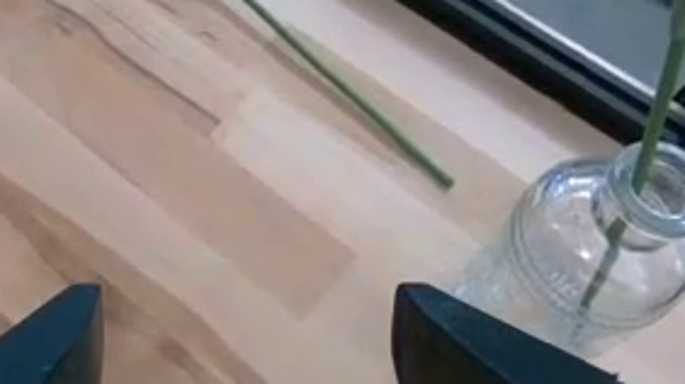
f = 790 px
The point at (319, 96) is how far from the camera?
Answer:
The depth is 16.5 inches.
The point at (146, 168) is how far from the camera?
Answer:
The depth is 15.1 inches.
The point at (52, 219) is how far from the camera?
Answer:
The depth is 14.2 inches.
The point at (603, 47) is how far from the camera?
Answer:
The depth is 62.9 inches.
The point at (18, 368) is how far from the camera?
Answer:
The depth is 2.9 inches.
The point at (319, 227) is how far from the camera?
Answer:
The depth is 15.1 inches.
